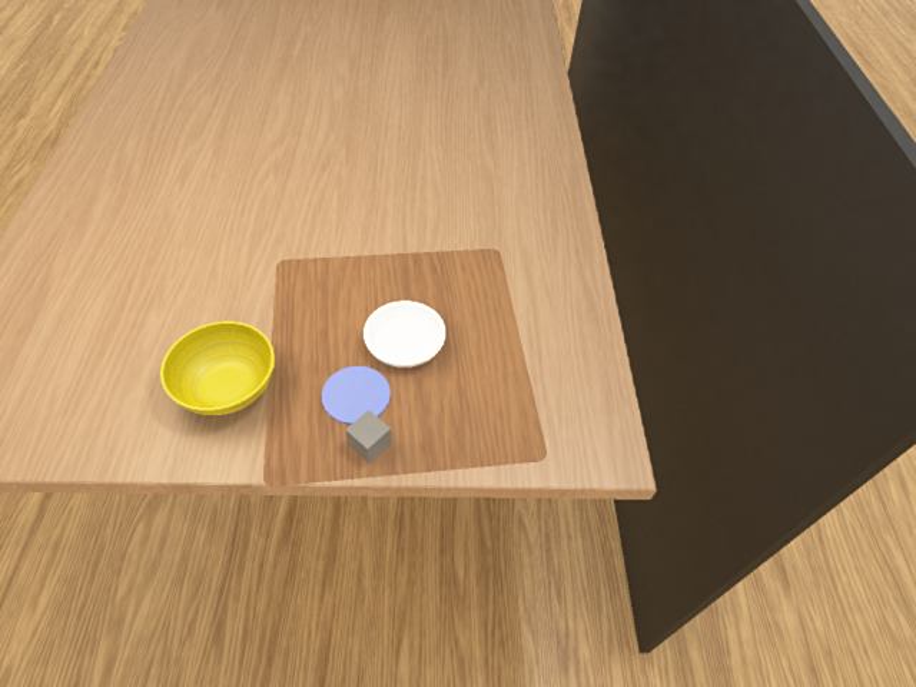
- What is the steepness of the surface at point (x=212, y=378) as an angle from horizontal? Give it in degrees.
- ~2°
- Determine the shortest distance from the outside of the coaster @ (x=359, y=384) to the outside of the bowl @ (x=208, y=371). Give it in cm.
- ~6.5 cm
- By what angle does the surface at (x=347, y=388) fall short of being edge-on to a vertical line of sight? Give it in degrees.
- ~90°
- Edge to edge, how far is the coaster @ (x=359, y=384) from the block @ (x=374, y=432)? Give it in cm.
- ~0.6 cm
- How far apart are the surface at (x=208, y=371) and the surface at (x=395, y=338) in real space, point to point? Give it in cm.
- ~24.4 cm
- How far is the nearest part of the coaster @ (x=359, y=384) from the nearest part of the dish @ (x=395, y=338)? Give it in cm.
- ~1.4 cm
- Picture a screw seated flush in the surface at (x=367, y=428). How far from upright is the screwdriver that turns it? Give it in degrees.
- ~0°
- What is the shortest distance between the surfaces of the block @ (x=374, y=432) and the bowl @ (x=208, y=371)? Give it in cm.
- ~11.4 cm
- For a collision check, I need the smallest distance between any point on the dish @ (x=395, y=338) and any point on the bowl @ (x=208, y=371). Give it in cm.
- ~11.8 cm
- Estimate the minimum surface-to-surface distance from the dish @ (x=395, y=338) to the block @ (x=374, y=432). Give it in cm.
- ~8.2 cm
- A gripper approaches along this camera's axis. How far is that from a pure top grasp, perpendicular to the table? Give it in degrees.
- ~38°
